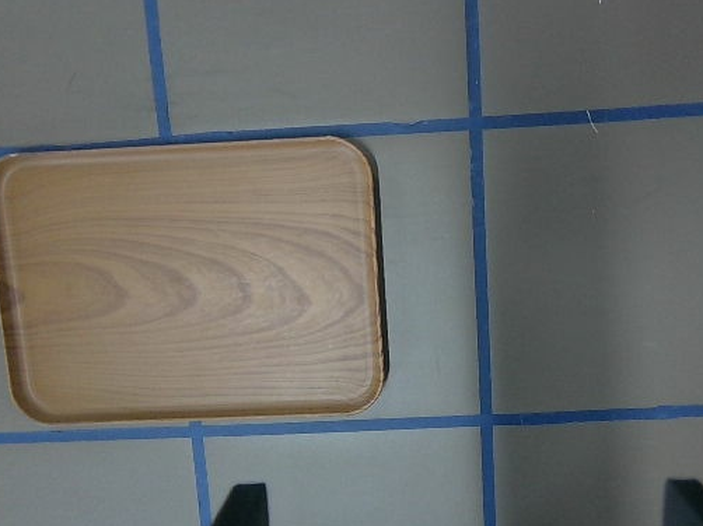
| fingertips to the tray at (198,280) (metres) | 0.413 |
